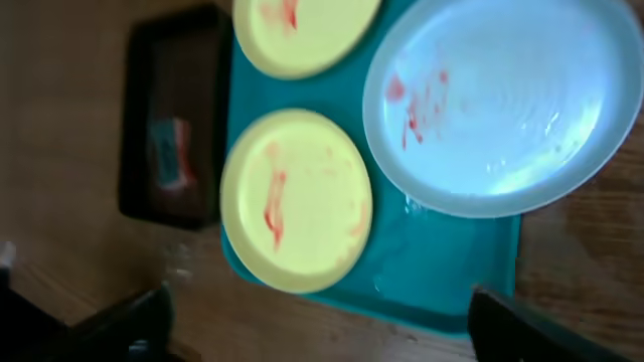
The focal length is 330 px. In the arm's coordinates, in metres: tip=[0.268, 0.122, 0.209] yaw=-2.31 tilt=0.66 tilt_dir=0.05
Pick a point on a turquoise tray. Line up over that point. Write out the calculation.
Turquoise tray: at (435, 252)
Spot straight below the gripper: (438, 224)
Error right in the picture ~ -0.003 m
Error up in the picture ~ -0.024 m
Picture right, in the arm's axes = (cos(yaw), sin(yaw)) = (cos(-2.31), sin(-2.31)) = (-0.674, -0.739)
Picture up, in the arm's axes = (-sin(yaw), cos(yaw)) = (0.739, -0.674)
Move = error right * picture right + error up * picture up = -0.003 * (-0.674, -0.739) + (-0.024) * (0.739, -0.674) = (-0.016, 0.018) m
New position = tip + move = (0.268, 0.122) + (-0.016, 0.018) = (0.252, 0.140) m
Length of the move = sqrt((-0.016)**2 + 0.018**2) = 0.024 m
Lined up already (within 0.02 m)? 0.024 >= 0.02, so no
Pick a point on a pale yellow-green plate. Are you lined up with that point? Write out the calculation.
Pale yellow-green plate: at (296, 187)
Spot straight below the gripper: (438, 224)
Error right in the picture ~ -0.146 m
Error up in the picture ~ 0.032 m
Picture right, in the arm's axes = (cos(yaw), sin(yaw)) = (cos(-2.31), sin(-2.31)) = (-0.674, -0.739)
Picture up, in the arm's axes = (-sin(yaw), cos(yaw)) = (0.739, -0.674)
Move = error right * picture right + error up * picture up = -0.146 * (-0.674, -0.739) + 0.032 * (0.739, -0.674) = (0.122, 0.086) m
New position = tip + move = (0.268, 0.122) + (0.122, 0.086) = (0.390, 0.208) m
Length of the move = sqrt(0.122**2 + 0.086**2) = 0.149 m
Lined up (within 0.02 m)? 0.149 >= 0.02, so no
